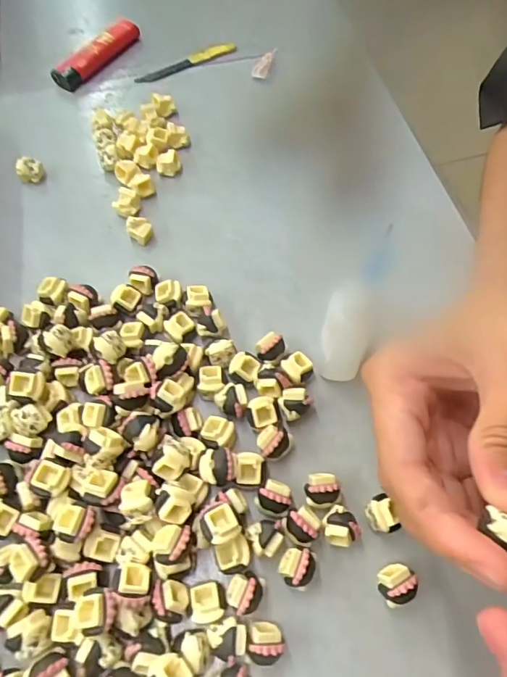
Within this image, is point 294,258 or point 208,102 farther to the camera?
point 208,102

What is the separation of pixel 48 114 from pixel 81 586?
1.016 ft

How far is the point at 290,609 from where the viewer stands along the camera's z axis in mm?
209

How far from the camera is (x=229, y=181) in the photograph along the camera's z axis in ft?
1.040

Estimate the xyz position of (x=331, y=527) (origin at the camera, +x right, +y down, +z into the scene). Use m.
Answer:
(0.034, 0.082, 0.211)

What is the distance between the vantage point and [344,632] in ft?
0.670

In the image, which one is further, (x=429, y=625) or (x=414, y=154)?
(x=414, y=154)

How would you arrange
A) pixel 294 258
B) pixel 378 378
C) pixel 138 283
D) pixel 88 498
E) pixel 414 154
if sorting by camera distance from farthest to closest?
1. pixel 414 154
2. pixel 294 258
3. pixel 138 283
4. pixel 88 498
5. pixel 378 378

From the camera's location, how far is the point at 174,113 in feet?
1.126

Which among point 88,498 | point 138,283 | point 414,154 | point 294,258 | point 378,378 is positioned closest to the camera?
point 378,378

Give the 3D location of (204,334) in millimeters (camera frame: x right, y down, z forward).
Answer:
(-26, -2, 256)

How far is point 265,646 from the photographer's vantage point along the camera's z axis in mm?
189

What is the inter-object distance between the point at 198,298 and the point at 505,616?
0.625 ft

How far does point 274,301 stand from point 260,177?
0.093 m

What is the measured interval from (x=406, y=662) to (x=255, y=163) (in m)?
0.284

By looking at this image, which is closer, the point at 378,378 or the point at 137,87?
the point at 378,378

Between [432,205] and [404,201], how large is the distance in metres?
0.018

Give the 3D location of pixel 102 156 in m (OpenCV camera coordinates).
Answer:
(-0.098, -0.117, 0.314)

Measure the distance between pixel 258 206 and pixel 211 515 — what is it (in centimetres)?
19.0

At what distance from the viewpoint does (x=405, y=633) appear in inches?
8.06

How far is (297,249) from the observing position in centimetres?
29.9

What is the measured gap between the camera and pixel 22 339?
0.251 m

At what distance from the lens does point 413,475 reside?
0.520 feet
